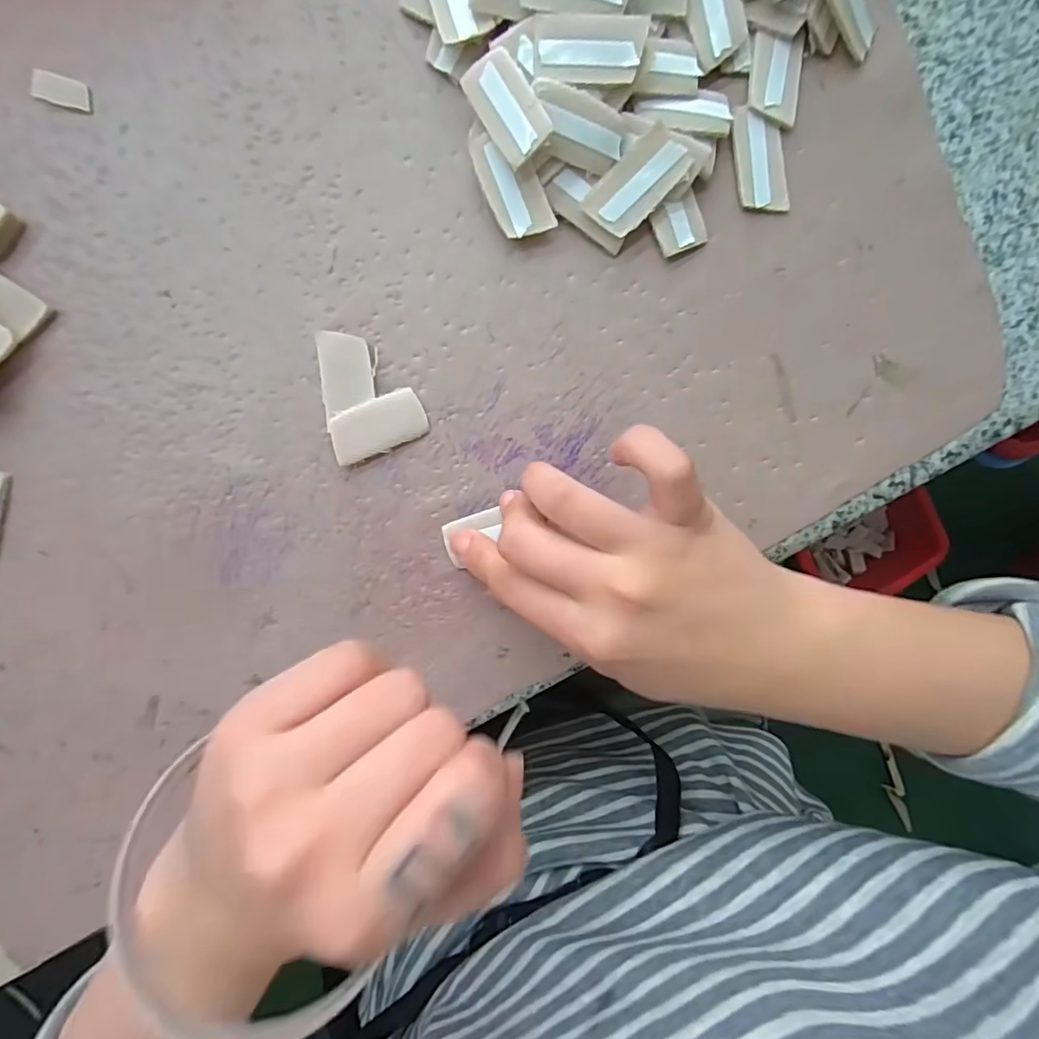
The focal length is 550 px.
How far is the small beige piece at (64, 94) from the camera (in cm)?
22.6
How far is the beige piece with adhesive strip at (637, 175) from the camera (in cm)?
23.0
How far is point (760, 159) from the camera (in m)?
0.24
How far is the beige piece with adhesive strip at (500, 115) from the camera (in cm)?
21.7
